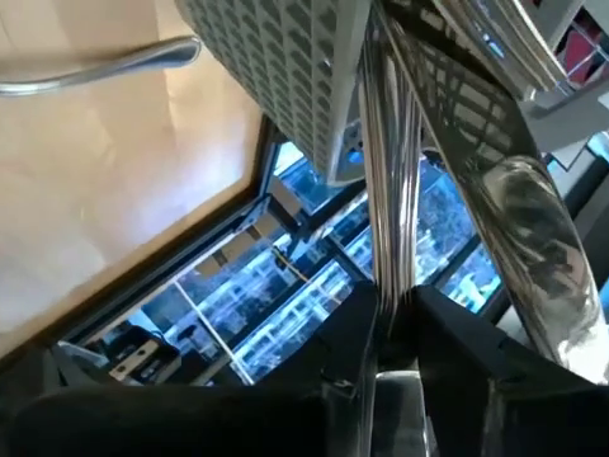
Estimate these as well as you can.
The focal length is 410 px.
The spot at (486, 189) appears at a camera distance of 8.5 cm.
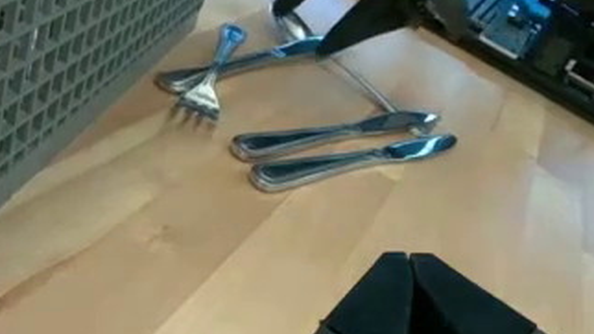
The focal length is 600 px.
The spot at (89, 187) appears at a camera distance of 29.0 cm.
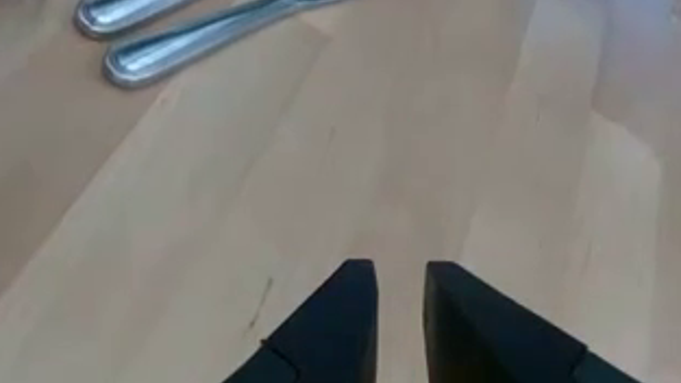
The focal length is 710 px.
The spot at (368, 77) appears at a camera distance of 33.0 cm.
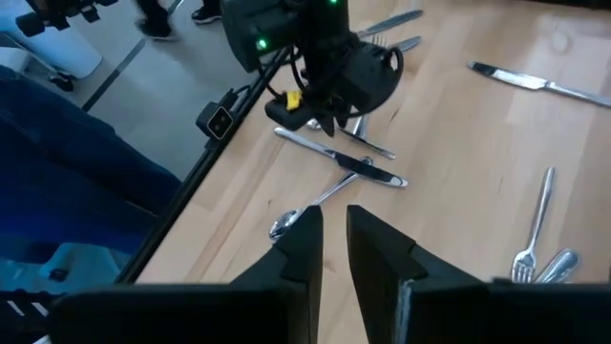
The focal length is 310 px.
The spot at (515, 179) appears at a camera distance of 39.5 cm.
